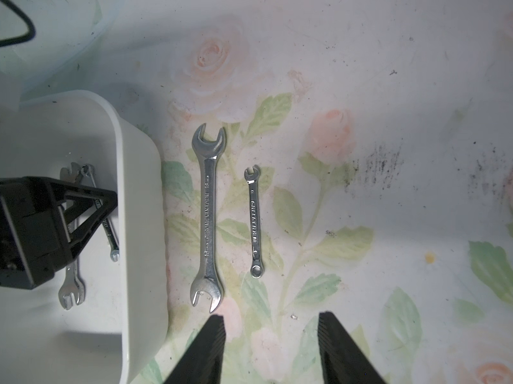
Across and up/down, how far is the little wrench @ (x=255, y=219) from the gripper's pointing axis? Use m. left 0.010 m, then down 0.025 m
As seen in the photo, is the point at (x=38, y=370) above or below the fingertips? below
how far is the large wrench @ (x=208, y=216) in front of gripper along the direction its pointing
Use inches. 4.9 in
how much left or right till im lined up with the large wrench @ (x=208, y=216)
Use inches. left 2.3 in
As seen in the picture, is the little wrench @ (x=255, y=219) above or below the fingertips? above
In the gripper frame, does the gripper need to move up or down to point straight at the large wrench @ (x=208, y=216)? down
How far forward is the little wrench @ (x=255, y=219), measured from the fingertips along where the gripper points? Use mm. 117 mm
